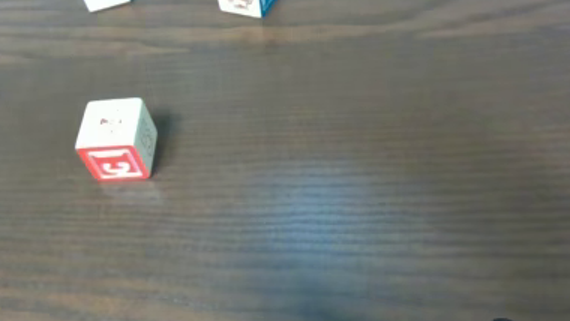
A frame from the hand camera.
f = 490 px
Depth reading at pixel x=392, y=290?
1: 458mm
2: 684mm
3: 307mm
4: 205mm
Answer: 4: 205mm
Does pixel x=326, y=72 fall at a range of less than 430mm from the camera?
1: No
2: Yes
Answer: 2: Yes
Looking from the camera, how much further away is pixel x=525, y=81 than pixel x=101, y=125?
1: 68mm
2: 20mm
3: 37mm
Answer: 3: 37mm
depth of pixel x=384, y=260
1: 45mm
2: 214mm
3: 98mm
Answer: 2: 214mm
